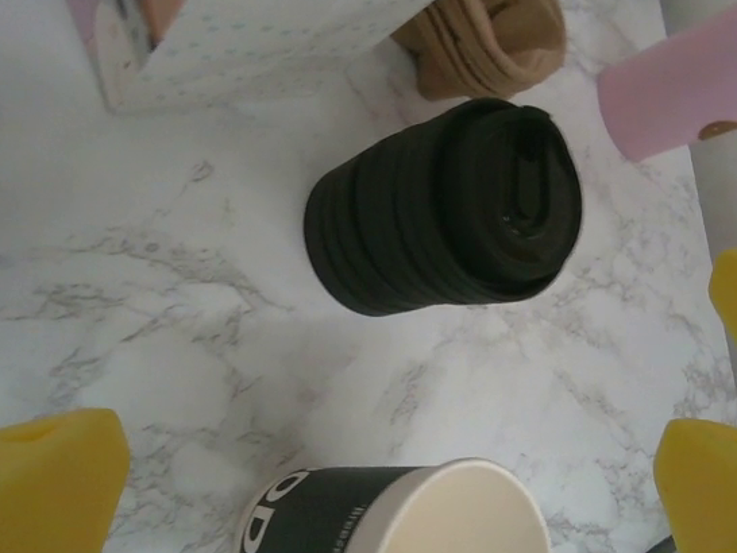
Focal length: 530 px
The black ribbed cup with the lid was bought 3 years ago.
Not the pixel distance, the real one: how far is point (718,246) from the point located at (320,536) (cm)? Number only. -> 72.2
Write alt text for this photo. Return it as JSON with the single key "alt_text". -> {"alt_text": "A black ribbed cup with a lid and an open paper cup on a marble-patterned surface, with yellow gripper fingers at the edges."}
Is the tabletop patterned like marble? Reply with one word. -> Yes
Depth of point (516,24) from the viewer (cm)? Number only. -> 35.2
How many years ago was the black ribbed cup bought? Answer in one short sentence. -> It was bought 3 years ago.
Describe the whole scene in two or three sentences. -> A black ribbed cup with a lid sits on a white marble-patterned surface, with an open paper cup that has a dark printed outside near the bottom of the view. A white patterned box or bag, a folded brown item and a pink object are along the top. Yellow gripper fingers show at the left and right edges.
